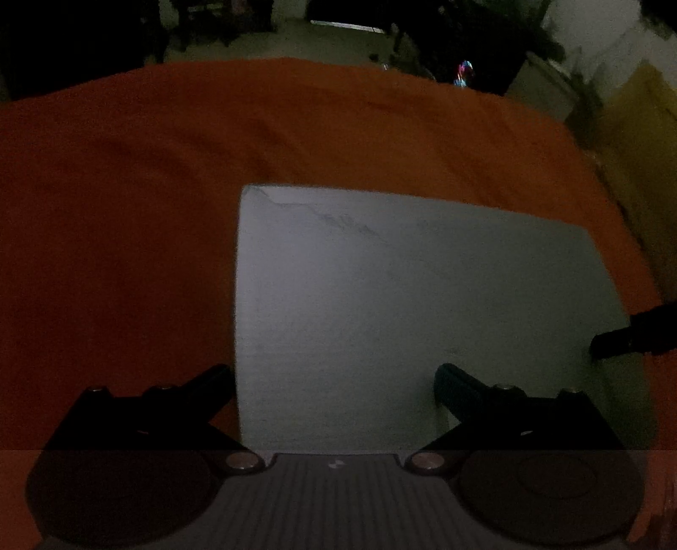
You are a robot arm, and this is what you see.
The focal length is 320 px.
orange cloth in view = Yes.
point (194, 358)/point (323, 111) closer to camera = Point (194, 358).
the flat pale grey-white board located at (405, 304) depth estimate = 154mm.
